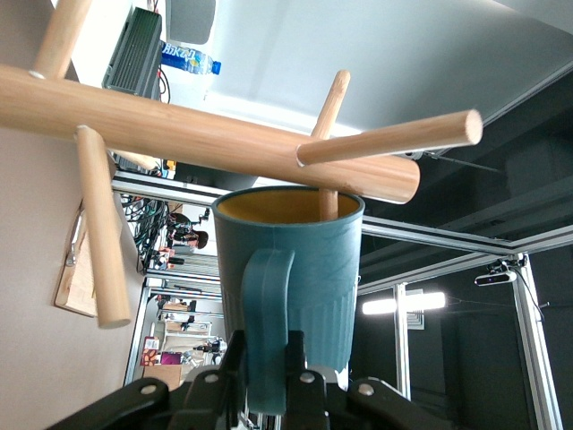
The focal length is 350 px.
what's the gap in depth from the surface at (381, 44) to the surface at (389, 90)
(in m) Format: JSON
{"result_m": 0.473}
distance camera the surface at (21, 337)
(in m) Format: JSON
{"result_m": 0.439}
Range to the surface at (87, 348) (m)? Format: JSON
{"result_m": 0.823}
